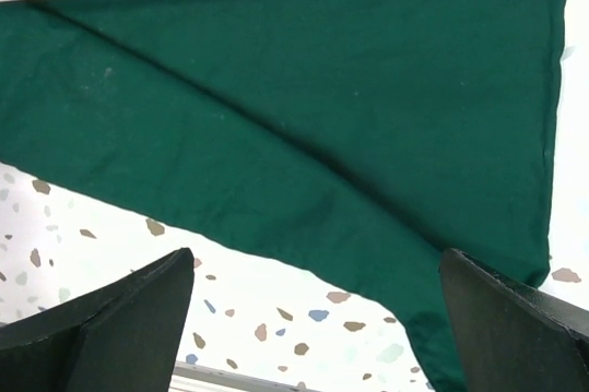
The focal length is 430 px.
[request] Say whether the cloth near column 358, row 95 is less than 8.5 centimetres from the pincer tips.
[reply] no
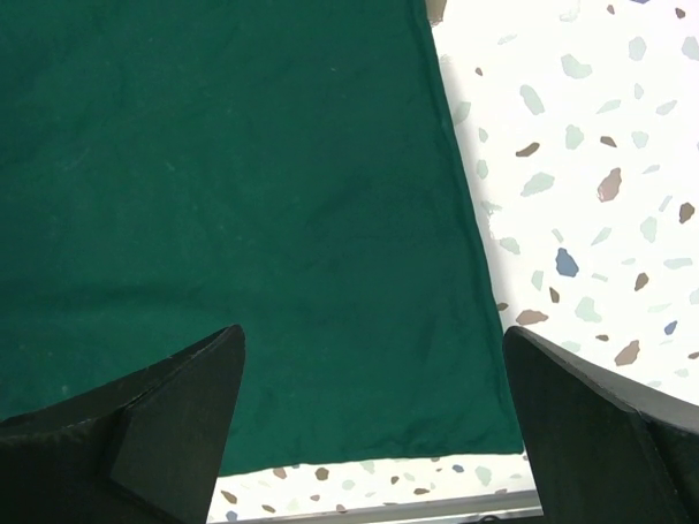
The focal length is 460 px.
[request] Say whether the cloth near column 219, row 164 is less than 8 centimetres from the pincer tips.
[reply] no
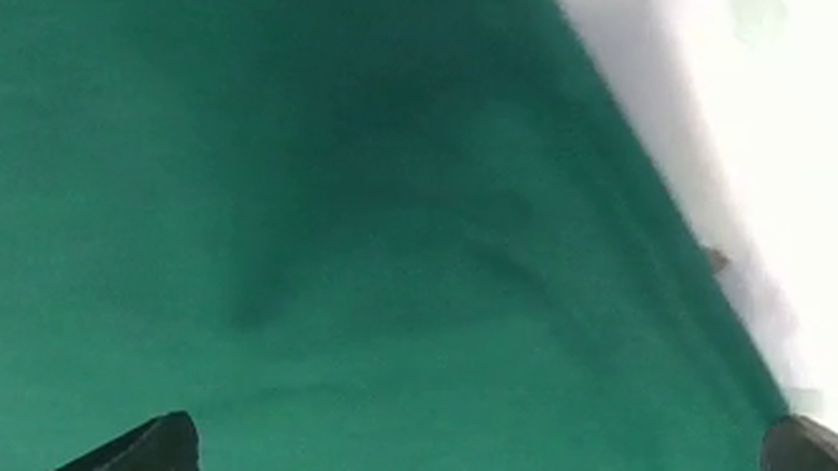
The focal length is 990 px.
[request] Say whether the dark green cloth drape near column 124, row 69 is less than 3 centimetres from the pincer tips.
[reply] no
